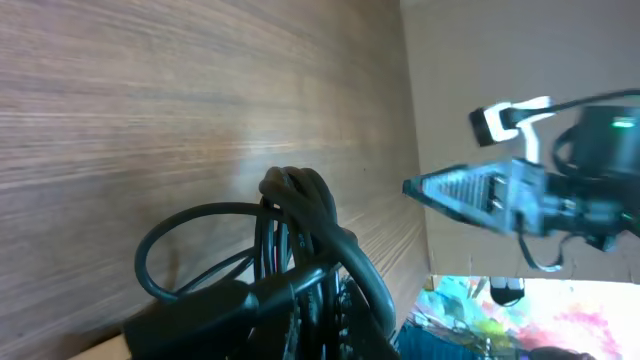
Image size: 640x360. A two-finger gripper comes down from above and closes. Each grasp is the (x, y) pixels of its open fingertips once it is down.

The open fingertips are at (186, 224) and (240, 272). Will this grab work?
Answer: No

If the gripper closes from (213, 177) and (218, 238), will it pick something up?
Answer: Yes

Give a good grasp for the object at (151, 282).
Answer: [[124, 212], [176, 256]]

